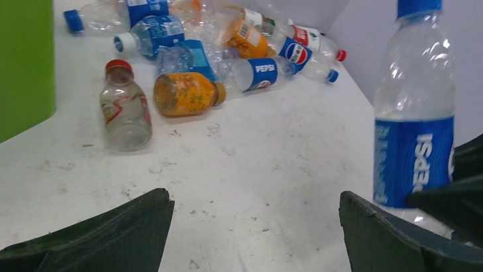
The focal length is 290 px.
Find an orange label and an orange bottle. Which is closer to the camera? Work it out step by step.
Orange label: pixel (248, 40), depth: about 59.7 cm
Orange bottle: pixel (187, 94), depth: about 44.2 cm
Depths: 44.2 < 59.7
Closer to the camera: orange bottle
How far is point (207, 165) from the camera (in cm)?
45.5
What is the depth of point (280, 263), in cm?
42.1
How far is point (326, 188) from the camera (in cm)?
54.7
